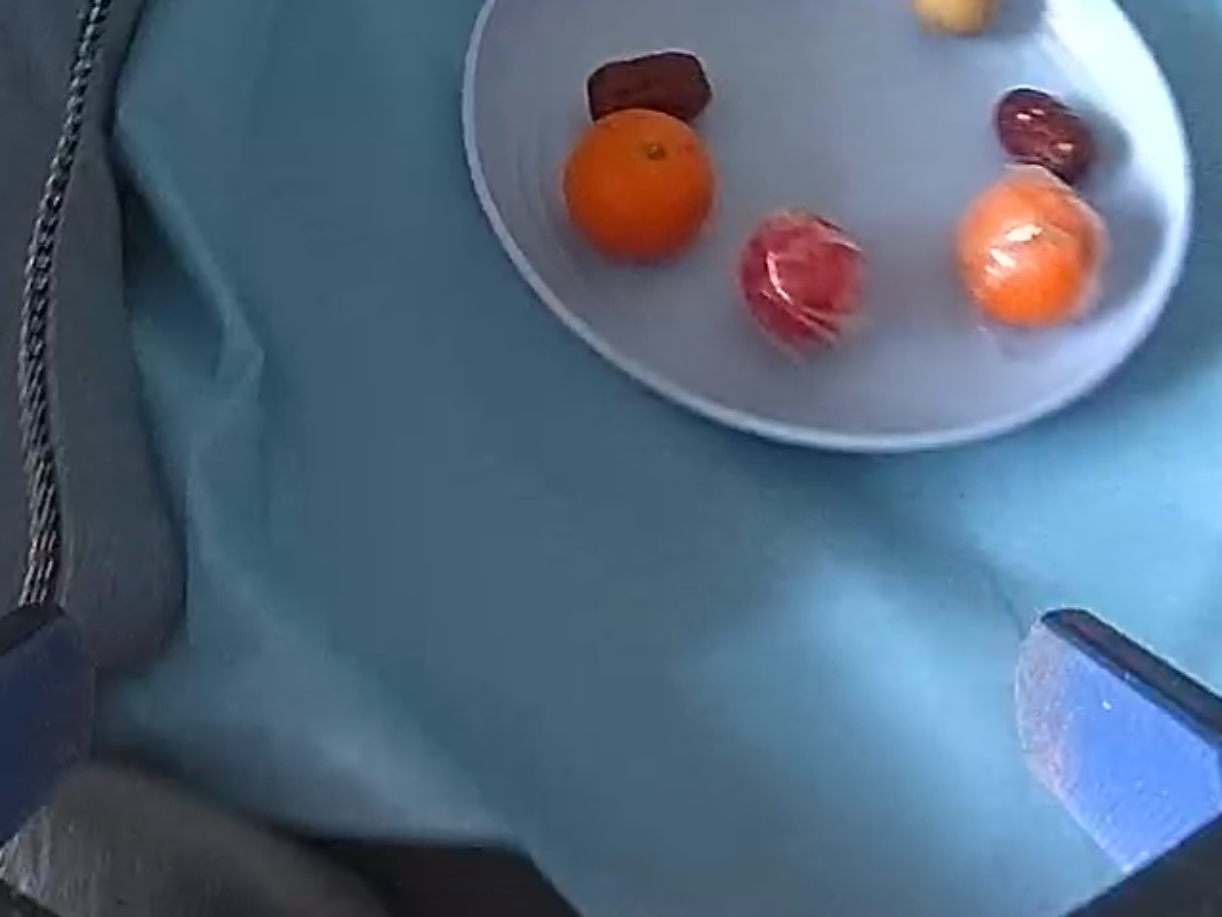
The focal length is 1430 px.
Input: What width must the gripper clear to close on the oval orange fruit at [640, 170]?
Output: Around 38 millimetres, I'd say.
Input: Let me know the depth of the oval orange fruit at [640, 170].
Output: Approximately 354 millimetres.
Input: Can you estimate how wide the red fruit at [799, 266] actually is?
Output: About 33 millimetres.
